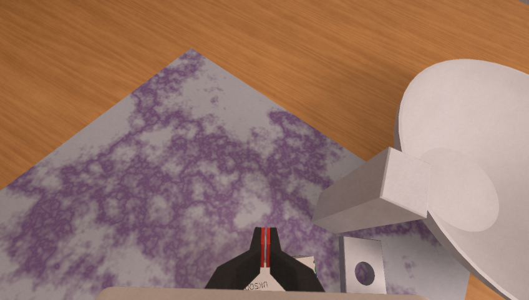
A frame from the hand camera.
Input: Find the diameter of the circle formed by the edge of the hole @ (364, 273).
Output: 1.8 cm.
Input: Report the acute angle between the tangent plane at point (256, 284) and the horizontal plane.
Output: 0 degrees.
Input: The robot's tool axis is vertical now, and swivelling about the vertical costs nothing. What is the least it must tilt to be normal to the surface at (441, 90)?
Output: 50 degrees.
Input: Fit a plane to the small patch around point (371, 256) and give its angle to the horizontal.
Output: 0 degrees.
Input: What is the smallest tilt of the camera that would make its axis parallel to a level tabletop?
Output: 64 degrees.
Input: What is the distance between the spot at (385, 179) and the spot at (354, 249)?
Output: 11.1 cm.
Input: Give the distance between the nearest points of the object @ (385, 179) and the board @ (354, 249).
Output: 0.4 cm.
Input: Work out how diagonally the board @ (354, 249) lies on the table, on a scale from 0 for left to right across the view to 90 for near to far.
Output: 84 degrees.
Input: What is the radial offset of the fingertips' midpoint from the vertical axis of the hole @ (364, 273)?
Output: 9.6 cm.
